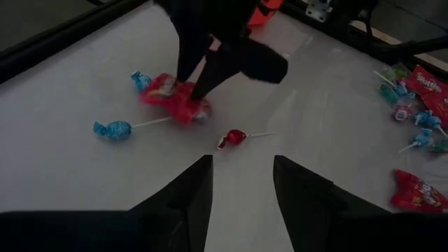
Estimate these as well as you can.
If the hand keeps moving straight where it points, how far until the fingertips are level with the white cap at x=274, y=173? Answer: Not in this picture
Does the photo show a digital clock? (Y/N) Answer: N
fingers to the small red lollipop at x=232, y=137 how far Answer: 6.6 inches
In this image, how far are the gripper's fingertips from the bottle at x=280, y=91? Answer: Bottle not found
